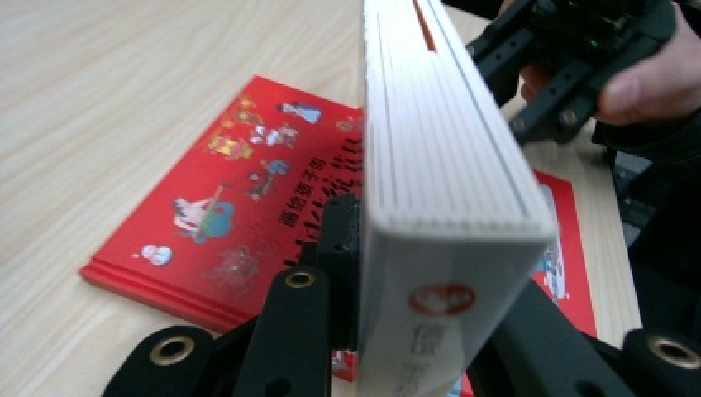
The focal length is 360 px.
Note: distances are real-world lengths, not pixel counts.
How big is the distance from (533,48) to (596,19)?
0.033 m

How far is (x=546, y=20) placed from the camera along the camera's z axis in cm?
19.0

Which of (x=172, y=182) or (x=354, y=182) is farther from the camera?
(x=354, y=182)

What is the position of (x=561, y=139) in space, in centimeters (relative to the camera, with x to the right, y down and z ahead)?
(10.8, -3.0, 18.3)

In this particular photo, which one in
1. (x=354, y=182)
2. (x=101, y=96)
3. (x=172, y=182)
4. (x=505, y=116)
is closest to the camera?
(x=172, y=182)

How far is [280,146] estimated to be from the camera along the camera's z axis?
8.92 inches

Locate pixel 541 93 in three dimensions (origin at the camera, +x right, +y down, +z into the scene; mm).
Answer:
(96, -53, 179)

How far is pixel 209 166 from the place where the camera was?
0.206 meters

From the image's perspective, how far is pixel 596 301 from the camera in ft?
0.683

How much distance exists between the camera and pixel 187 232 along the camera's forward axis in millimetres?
178

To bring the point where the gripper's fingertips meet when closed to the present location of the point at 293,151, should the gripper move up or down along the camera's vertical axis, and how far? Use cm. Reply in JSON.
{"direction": "up", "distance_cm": 3.7}

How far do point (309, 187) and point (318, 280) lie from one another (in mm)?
140

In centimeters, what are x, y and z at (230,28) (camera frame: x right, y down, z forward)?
(-10.9, -15.4, 32.3)

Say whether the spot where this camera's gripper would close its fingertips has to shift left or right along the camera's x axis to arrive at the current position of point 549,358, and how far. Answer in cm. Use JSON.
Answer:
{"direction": "right", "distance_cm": 2.0}

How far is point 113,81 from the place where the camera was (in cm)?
25.2

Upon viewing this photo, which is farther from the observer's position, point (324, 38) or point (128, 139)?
point (324, 38)

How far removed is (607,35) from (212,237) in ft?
0.717

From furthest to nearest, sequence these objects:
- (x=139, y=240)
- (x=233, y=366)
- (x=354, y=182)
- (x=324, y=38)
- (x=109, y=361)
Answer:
(x=324, y=38), (x=354, y=182), (x=139, y=240), (x=109, y=361), (x=233, y=366)

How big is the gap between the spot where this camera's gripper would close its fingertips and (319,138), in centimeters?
13.7

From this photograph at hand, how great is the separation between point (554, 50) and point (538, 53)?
1.4 centimetres

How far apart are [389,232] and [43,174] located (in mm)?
235

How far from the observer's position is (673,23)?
0.166m

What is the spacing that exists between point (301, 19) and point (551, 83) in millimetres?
263

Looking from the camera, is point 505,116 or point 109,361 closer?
point 109,361

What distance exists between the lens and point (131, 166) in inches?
8.29

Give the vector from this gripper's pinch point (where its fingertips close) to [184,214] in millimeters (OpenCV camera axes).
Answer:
(-95, 0, 70)

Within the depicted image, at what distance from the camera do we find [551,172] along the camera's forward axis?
27.6 cm
